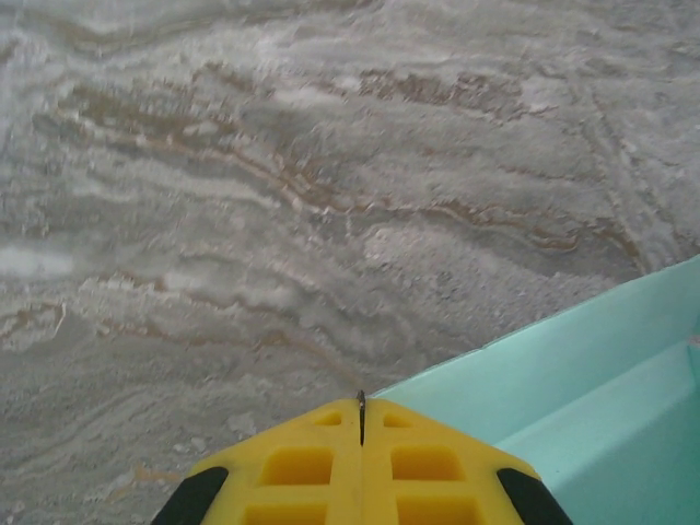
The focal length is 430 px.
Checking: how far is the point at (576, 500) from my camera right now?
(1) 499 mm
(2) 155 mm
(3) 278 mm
2
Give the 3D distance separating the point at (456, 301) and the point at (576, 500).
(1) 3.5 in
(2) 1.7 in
1
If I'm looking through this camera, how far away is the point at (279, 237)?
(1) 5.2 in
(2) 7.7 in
2
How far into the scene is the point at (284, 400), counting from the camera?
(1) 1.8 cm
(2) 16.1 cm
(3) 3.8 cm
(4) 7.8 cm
2
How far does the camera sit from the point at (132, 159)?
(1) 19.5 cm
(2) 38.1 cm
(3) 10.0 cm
1
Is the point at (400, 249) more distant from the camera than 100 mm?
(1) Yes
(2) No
1
